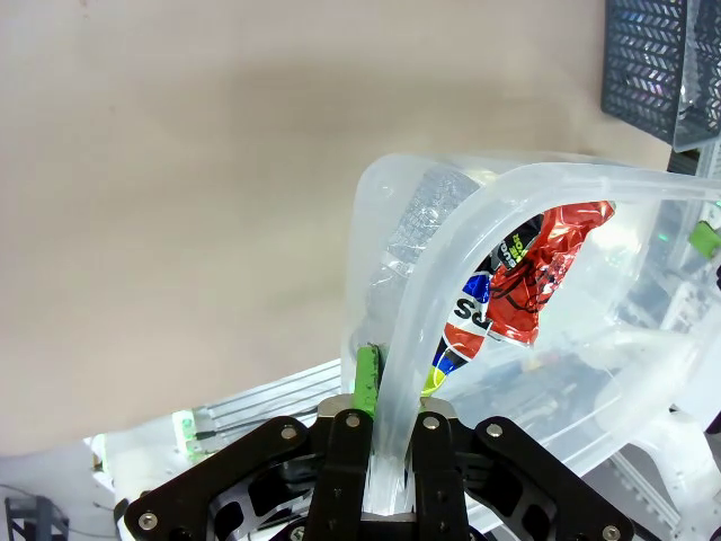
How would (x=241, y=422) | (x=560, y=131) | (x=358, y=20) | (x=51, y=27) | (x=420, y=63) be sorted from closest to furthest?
(x=51, y=27), (x=358, y=20), (x=420, y=63), (x=560, y=131), (x=241, y=422)

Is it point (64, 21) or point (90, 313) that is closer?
point (64, 21)

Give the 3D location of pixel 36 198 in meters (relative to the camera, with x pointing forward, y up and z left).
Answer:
(0.253, 0.063, 0.263)

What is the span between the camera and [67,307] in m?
0.31

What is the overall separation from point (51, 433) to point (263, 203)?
0.39 metres

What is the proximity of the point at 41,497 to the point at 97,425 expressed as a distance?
6.707ft

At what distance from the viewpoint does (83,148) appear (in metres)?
0.26

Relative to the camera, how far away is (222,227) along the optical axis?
13.58 inches

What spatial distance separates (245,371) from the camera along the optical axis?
1.455ft

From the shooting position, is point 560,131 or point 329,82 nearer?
point 329,82

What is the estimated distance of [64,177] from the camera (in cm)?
25.8

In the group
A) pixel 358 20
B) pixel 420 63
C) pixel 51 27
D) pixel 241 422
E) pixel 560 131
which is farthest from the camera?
pixel 241 422

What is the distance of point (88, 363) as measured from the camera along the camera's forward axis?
34.9 cm

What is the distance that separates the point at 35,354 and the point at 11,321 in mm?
46

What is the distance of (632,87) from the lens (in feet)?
1.29

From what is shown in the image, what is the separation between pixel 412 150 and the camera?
1.263 feet

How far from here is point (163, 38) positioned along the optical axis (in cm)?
24.1

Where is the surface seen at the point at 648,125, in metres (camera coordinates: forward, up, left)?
(0.395, 0.188, -0.359)

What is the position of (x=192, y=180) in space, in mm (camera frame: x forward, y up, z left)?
(311, 78, 139)

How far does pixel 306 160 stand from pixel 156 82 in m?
0.15

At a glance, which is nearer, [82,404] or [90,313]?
[90,313]

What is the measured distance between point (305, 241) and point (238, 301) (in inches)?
3.53

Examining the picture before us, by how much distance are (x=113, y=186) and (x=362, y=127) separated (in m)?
0.22
